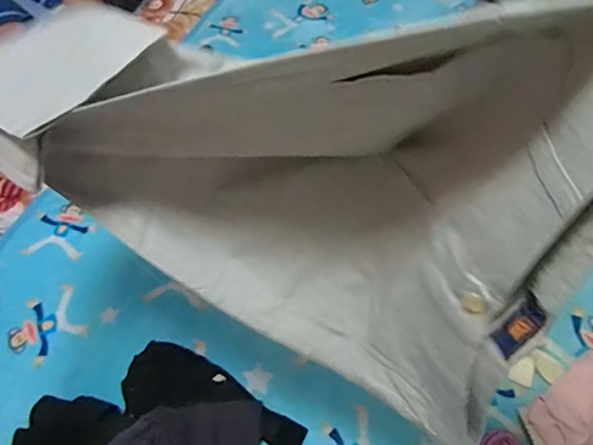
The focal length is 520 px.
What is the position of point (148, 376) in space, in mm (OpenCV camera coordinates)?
(-265, 274, 922)

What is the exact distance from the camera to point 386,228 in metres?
0.531

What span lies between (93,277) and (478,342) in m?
0.878

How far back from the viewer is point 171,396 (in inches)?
36.01

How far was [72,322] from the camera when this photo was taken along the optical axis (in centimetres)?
101.9

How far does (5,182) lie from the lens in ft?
4.009

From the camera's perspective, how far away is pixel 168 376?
924 mm

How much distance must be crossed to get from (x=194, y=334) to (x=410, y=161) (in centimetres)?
66.2

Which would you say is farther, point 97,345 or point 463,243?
point 97,345

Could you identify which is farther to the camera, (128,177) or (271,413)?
(271,413)

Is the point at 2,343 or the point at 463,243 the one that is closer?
the point at 463,243

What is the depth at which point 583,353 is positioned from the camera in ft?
3.284

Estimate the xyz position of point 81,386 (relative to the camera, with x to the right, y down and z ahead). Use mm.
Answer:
(-399, 304, 960)

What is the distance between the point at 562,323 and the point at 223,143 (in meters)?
0.880

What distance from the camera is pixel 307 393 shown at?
0.946 m

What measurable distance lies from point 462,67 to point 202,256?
37.5 centimetres

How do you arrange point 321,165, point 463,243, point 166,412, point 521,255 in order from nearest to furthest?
point 521,255
point 463,243
point 321,165
point 166,412

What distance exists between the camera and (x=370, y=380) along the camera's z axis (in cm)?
57.4

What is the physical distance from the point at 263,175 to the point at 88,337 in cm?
61.5

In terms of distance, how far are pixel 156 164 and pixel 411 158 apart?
0.285m

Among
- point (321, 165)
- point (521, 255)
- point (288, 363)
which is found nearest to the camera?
point (521, 255)

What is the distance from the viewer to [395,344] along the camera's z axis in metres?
0.534

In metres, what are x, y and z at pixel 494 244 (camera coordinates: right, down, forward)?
(0.141, 0.015, 0.372)
